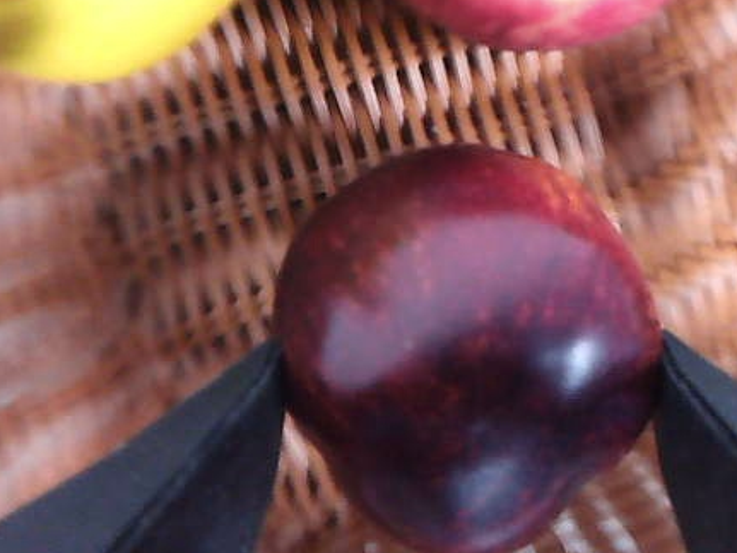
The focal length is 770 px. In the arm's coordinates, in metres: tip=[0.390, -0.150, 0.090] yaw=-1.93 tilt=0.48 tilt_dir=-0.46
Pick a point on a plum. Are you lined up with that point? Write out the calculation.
Plum: at (467, 351)
Going straight down, the gripper lands at: (477, 357)
Gap right in the image: about -0.002 m
Gap up in the image: about 0.002 m
Image right, in the arm's axes = (cos(yaw), sin(yaw)) = (cos(-1.93), sin(-1.93)) = (-0.352, -0.936)
Image up, in the arm's axes = (-sin(yaw), cos(yaw)) = (0.936, -0.352)
Move = gap right * image right + gap up * image up = -0.002 * (-0.352, -0.936) + 0.002 * (0.936, -0.352) = (0.003, 0.001) m
Target = tip + move = (0.390, -0.150) + (0.003, 0.001) = (0.393, -0.149) m
Length of the move = sqrt(0.003^2 + 0.001^2) = 0.003 m
Lined up (within 0.02 m)? 0.003 < 0.02, so yes
